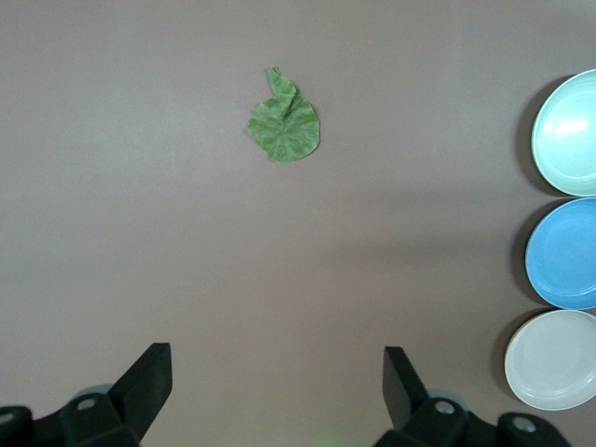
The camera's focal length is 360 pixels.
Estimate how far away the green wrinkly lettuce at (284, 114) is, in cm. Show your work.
True size ~ 10.3 cm
Edges: (254, 138), (305, 99)
Size in the image = sqrt((305 - 254)**2 + (138 - 99)**2) = 64 px
Distance from the camera = focal length * true size / size in the image = 360 * 10.3 / 64 = 57.9 cm
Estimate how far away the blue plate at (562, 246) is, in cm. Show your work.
True size ~ 18.2 cm
Edges: (560, 206), (560, 307)
Size in the image = 307 - 206 = 101 px
Distance from the camera = focal length * true size / size in the image = 360 * 18.2 / 101 = 64.9 cm
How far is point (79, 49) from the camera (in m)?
0.564
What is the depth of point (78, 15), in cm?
55.5
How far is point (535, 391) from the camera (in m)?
0.675
